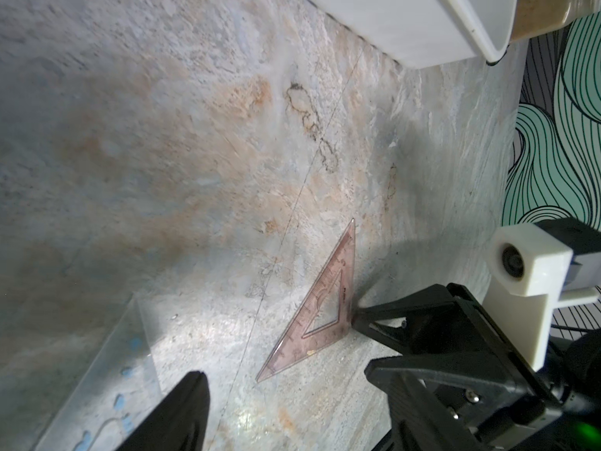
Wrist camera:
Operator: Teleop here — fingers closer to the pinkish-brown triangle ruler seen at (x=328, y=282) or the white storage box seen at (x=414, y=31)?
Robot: pinkish-brown triangle ruler
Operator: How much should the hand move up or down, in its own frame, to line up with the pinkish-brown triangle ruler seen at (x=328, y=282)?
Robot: 2.2 cm down
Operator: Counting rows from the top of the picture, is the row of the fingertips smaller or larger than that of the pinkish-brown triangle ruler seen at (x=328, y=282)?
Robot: larger
